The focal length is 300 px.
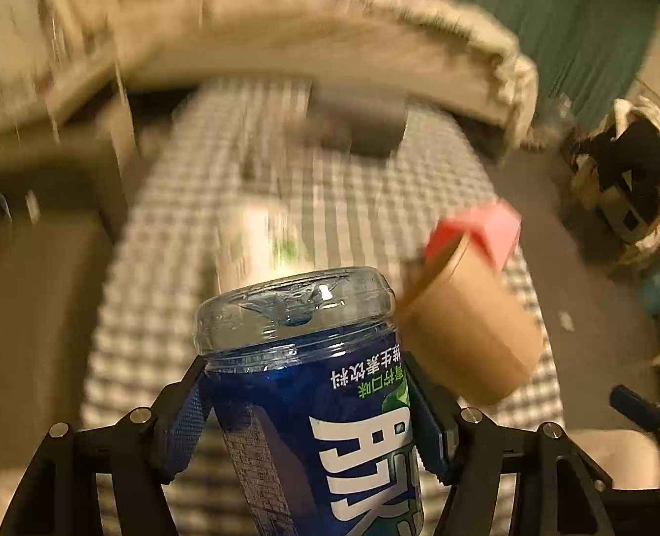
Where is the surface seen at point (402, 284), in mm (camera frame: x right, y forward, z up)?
(59, 243, -13)

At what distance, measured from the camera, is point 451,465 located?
63mm

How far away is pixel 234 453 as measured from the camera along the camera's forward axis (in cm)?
8.5

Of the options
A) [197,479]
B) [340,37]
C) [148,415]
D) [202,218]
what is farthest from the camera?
[340,37]

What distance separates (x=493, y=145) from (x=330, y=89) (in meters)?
1.523

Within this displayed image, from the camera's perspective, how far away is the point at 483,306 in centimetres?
14.9

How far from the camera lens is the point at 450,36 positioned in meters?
0.855

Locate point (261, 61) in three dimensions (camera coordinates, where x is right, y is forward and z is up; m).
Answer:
(-0.233, 0.909, 0.768)

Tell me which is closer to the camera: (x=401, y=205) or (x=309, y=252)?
(x=309, y=252)

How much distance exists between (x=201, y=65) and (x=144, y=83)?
25.1cm

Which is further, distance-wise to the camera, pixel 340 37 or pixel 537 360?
pixel 340 37

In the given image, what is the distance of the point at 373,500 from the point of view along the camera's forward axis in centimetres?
7.3

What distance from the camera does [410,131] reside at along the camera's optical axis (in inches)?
15.28

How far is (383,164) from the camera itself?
32.8 centimetres

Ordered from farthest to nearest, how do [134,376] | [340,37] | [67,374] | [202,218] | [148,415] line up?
1. [340,37]
2. [67,374]
3. [202,218]
4. [134,376]
5. [148,415]

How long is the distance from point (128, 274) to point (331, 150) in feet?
0.804

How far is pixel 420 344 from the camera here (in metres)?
0.156

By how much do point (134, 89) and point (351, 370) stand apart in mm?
1339

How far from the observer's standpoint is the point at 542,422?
7.53 inches

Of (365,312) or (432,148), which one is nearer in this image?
(365,312)

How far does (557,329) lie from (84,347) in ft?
4.602

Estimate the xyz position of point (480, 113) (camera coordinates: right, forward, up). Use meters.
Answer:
(0.690, 1.119, 0.697)

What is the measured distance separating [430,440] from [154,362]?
0.584ft
